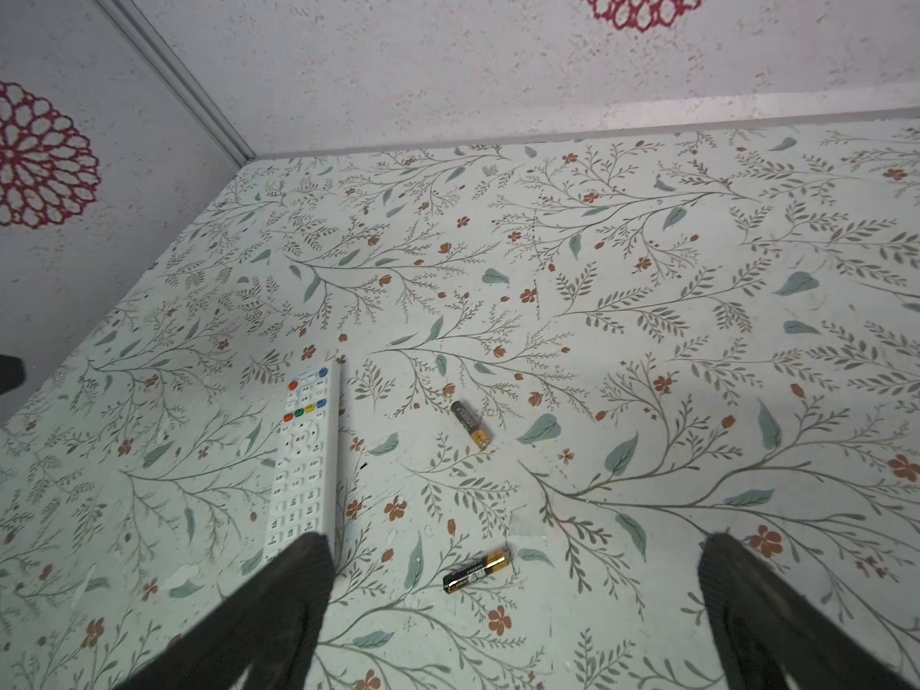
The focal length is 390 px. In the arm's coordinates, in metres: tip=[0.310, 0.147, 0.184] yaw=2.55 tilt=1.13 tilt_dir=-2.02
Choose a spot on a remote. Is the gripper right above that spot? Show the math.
Remote: at (305, 475)
Where the gripper would land: (594, 605)
Offset right in the image: about -0.210 m
Offset up in the image: about 0.082 m
Image right, in the arm's axes = (cos(yaw), sin(yaw)) = (cos(2.55), sin(2.55)) = (-0.830, 0.558)
Image up, in the arm's axes = (-sin(yaw), cos(yaw)) = (-0.558, -0.830)
Move = offset right * image right + offset up * image up = -0.210 * (-0.830, 0.558) + 0.082 * (-0.558, -0.830) = (0.129, -0.185) m
Goal = tip + move = (0.310, 0.147) + (0.129, -0.185) = (0.439, -0.038) m
Length of the move = sqrt(0.129^2 + (-0.185)^2) = 0.226 m
Lined up (within 0.02 m)? 0.226 >= 0.02, so no
